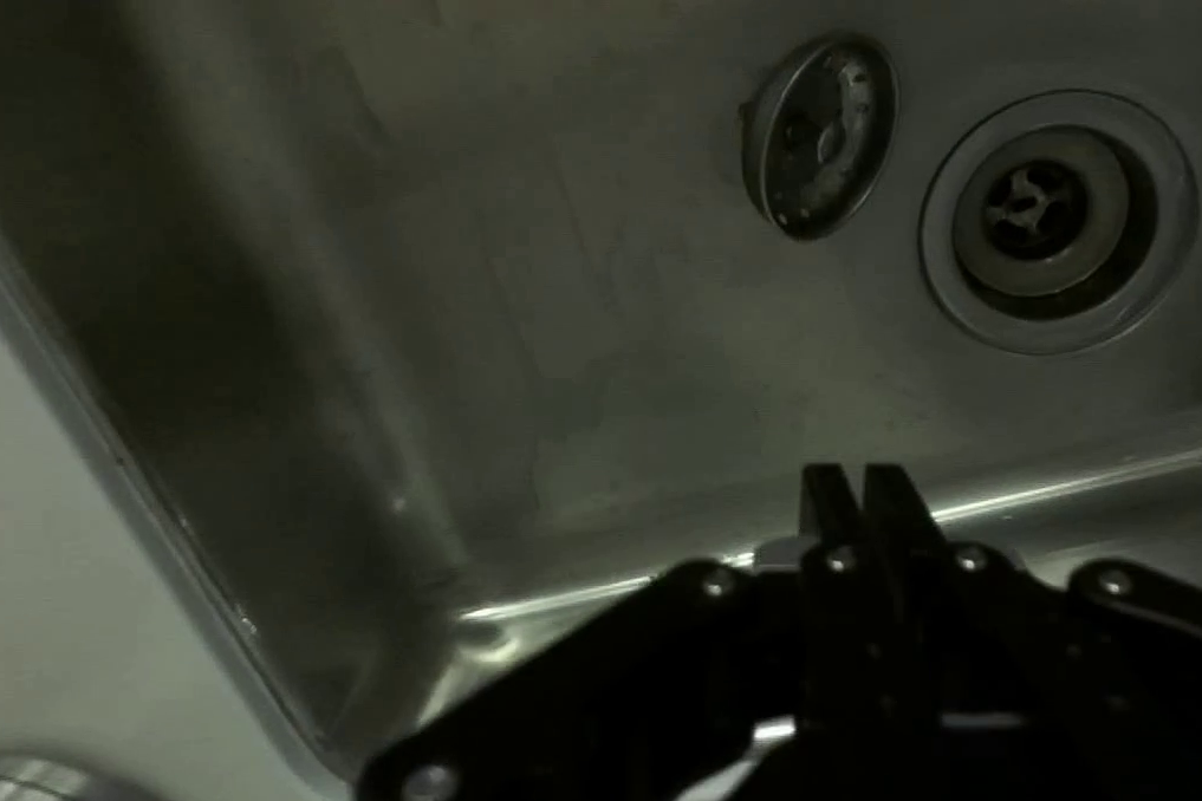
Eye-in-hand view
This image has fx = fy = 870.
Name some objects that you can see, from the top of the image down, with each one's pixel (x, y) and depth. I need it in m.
round stainless steel object: [818, 135], 0.336 m
round stainless steel object: [1047, 208], 0.388 m
metal sink drain: [1056, 223], 0.390 m

